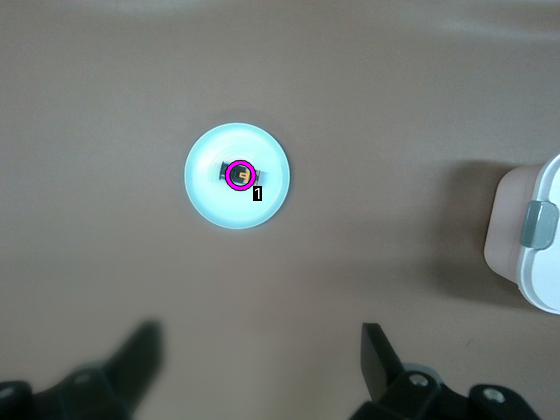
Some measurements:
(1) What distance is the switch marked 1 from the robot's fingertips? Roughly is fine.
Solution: 43 cm
